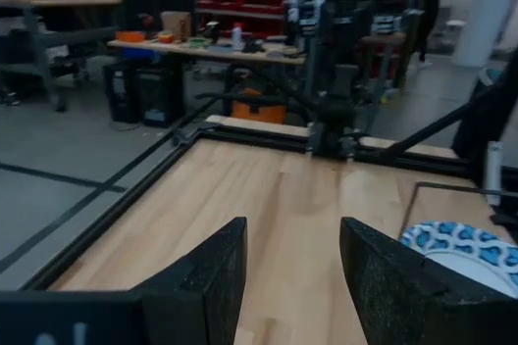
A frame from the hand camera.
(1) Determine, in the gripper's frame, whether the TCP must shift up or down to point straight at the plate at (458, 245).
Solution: down
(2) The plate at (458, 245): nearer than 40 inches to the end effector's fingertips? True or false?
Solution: true
